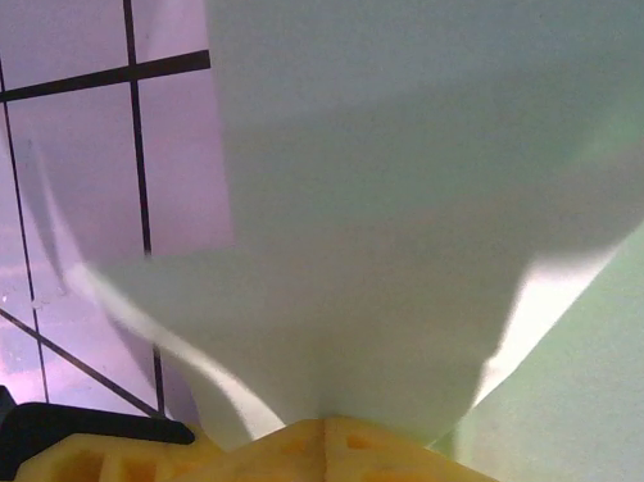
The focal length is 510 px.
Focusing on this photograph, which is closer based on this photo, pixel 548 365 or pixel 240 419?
pixel 548 365

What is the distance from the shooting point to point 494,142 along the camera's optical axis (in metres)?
0.073

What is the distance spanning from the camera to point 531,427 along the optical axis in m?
0.075

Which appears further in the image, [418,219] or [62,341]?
[62,341]

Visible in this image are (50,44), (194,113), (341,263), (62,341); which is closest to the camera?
(341,263)

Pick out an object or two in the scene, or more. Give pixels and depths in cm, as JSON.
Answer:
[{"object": "sheet", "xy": [416, 191], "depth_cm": 8.2}]

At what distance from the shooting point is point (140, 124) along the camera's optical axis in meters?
0.134

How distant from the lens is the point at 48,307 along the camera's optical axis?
0.663 ft

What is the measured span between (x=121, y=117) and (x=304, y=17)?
0.071m

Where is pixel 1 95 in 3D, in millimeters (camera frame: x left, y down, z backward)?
(126, -57, -198)

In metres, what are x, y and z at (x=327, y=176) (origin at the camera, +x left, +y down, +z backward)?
(-0.001, -0.012, -0.094)

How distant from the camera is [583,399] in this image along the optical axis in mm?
69

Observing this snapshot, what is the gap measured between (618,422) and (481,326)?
0.022 meters

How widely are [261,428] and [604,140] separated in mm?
90

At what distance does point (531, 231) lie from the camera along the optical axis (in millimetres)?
71

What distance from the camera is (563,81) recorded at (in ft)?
0.214

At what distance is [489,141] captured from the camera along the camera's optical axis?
0.240 ft

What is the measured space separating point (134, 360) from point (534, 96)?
138 mm
